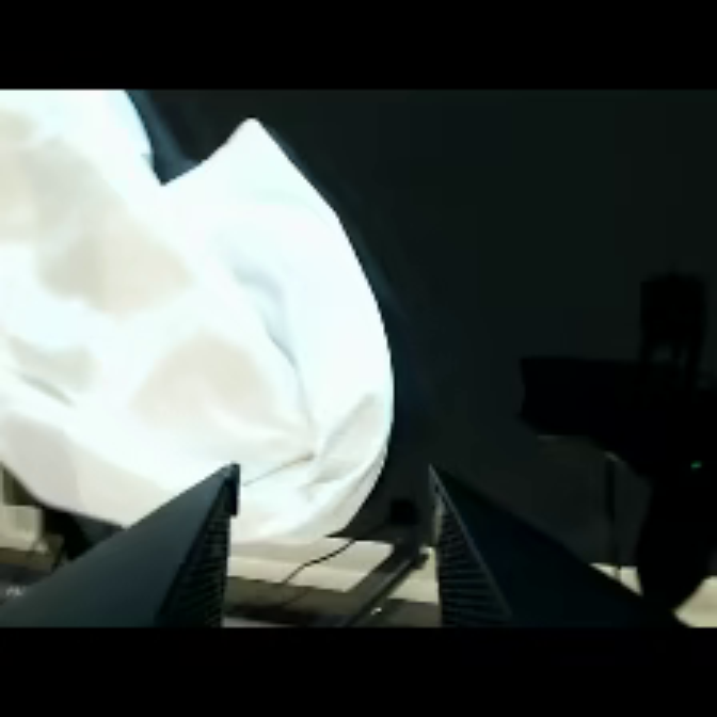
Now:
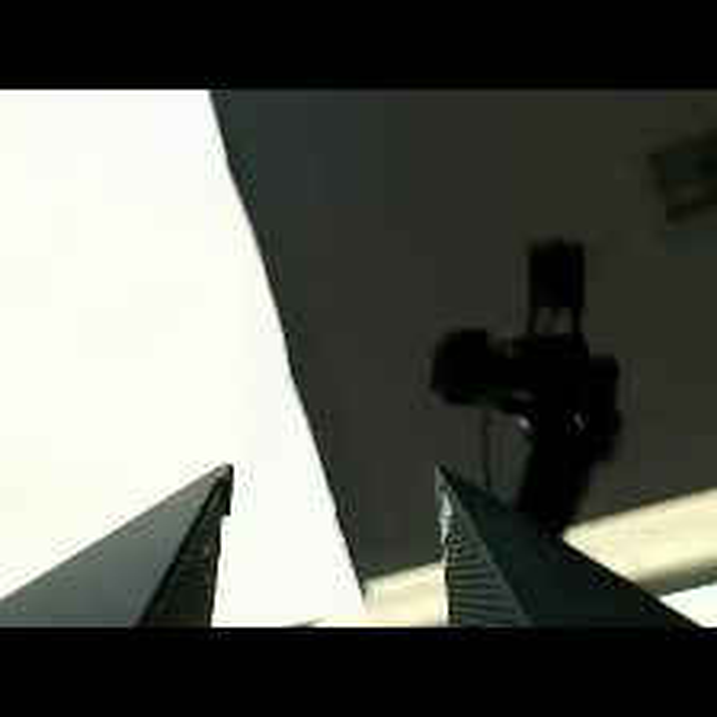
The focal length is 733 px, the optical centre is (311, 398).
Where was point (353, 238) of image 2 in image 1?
out of view
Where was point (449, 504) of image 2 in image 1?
on the gripper
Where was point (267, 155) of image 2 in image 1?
out of view
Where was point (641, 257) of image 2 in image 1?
out of view
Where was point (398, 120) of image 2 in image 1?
out of view
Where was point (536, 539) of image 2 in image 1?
on the gripper
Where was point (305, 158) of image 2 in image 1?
out of view
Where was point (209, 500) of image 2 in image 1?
on the gripper
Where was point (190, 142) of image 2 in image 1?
out of view
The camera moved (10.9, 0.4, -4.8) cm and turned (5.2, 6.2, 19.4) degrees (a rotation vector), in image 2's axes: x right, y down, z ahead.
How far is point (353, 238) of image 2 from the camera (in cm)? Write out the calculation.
In image 1: out of view, so can't triangulate
Depth ≈ 33.1 cm
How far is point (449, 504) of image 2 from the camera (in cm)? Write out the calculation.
In image 1: it moves with the camera, so can't triangulate
Depth ≈ 14.9 cm
